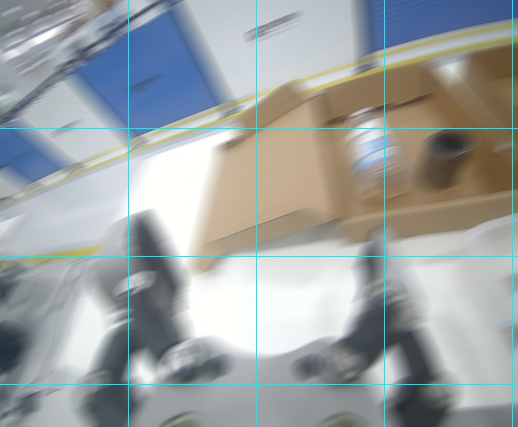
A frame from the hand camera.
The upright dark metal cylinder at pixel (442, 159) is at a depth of 26.3 cm.
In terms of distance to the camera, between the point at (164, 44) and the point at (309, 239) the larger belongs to the point at (164, 44).
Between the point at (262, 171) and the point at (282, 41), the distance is 216.5 cm.
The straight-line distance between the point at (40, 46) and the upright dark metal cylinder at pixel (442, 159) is 534.6 cm.
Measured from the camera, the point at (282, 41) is 194.4 cm away.
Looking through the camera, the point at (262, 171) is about 41.8 cm away.
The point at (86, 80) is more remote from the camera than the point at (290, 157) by 199.3 cm.
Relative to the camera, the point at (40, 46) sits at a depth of 309.1 cm.
